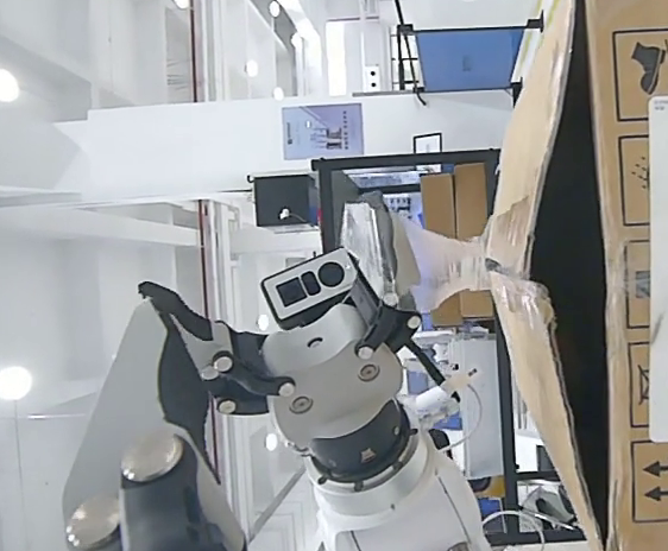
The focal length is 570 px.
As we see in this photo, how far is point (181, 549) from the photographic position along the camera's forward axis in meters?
0.077

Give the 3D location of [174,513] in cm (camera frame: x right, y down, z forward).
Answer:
(-1.9, 3.1, 8.0)

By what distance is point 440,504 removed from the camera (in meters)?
0.377

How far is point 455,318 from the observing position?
1.089 metres

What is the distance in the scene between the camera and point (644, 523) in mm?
206

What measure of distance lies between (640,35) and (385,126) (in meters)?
4.188

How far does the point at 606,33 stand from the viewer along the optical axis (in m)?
0.192

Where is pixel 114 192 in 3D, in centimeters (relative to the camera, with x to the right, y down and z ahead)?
(-162.3, -56.5, 483.2)

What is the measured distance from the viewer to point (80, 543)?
0.082 meters

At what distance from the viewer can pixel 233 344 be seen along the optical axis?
1.078 feet

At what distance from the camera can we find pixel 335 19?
641.9cm

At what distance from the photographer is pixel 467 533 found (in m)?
0.389

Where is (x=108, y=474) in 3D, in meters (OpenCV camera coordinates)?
(-0.031, 0.029, 0.093)
